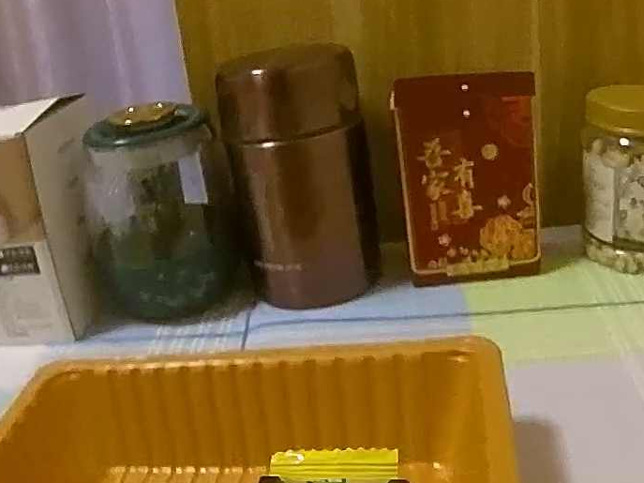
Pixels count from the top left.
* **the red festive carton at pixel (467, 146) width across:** 0.104 meters
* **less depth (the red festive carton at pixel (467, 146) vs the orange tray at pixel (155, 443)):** the orange tray
